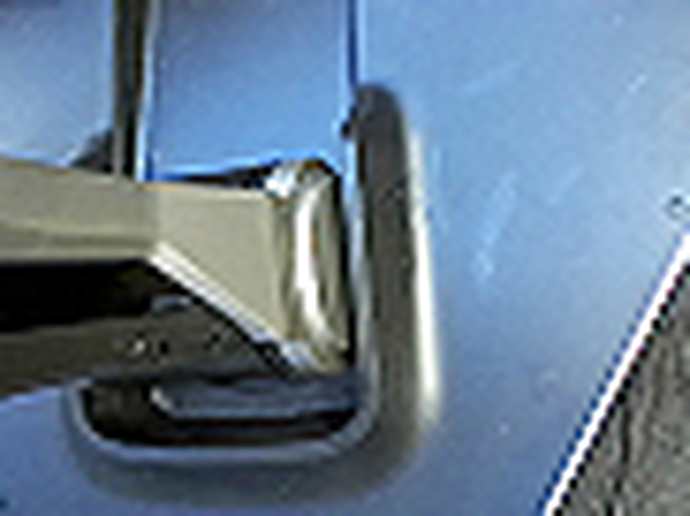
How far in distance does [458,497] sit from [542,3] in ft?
1.004

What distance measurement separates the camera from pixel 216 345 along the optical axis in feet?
1.048

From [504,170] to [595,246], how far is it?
7.1 centimetres

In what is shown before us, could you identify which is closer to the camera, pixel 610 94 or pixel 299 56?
pixel 610 94

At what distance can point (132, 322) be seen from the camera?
282mm

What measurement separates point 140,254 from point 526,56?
0.263m

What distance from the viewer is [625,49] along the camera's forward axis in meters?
0.382

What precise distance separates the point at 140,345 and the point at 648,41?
325mm

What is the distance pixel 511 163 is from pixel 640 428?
1.180 ft

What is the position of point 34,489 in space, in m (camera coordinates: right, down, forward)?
(-0.222, 0.166, 0.493)

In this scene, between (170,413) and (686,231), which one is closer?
(686,231)

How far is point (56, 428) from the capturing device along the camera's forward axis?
0.487 metres

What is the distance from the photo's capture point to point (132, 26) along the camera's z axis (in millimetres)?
534

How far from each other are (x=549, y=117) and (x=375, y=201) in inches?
4.66

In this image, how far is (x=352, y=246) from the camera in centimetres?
40.3

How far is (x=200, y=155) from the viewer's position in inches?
19.86

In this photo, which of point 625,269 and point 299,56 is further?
point 299,56

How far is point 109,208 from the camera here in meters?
0.259

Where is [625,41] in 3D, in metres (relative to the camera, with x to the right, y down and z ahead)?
(0.167, -0.129, 0.383)

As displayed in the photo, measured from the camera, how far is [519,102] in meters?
0.401

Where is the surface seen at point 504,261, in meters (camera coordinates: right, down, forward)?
(0.097, 0.002, 0.394)
